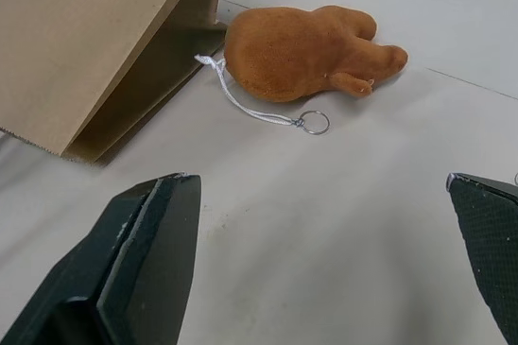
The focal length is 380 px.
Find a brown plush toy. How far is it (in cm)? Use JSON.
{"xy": [286, 53], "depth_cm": 20.5}
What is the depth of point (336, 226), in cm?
16.7
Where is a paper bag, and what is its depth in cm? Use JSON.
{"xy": [102, 6], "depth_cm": 19.0}
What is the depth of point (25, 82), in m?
0.183
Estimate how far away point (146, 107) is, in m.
0.218
